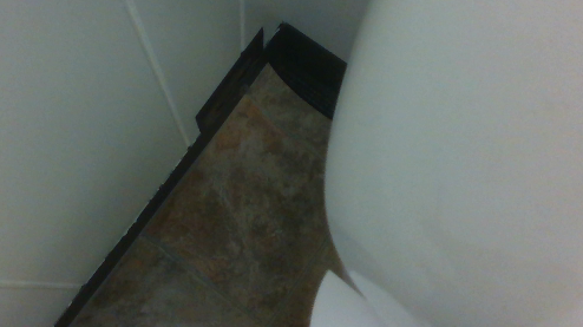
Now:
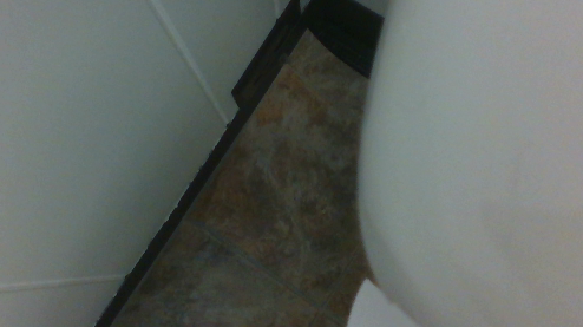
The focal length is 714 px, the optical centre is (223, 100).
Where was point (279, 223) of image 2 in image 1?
[230, 244]
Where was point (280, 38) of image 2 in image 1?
[243, 69]
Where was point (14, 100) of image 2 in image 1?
[10, 107]
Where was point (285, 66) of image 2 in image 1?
[245, 96]
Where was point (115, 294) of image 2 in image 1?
[70, 303]
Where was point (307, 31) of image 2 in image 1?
[267, 65]
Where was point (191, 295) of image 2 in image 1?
[143, 309]
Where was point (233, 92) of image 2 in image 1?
[196, 117]
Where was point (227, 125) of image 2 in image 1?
[188, 148]
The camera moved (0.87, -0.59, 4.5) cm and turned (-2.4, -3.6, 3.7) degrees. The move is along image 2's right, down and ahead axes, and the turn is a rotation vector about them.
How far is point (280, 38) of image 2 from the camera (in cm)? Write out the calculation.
Same point in image 1: (243, 69)
Lens distortion: small
Without the rotation = (243, 69) rotated by (2.4, 3.6, -3.7) degrees = (285, 36)
Disparity in x = 285 − 280 = 5 px, too small to triangulate
Estimated depth ≈ 65.9 cm
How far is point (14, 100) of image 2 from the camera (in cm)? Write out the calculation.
Same point in image 1: (10, 107)
Lens distortion: small
Without the rotation = (10, 107) rotated by (2.4, 3.6, -3.7) degrees = (58, 89)
Disparity in x = 58 − 14 = 44 px
Pixels from centre = 58 − 223 = -165 px
Depth = (focal length × move right − pixels from centre × move ahead) / disparity = (714 × 0.87 − (-165) × 4.5) / 44 = (621.18 − (-742.5)) / 44 = 1363.68 / 44 = 31.0 cm
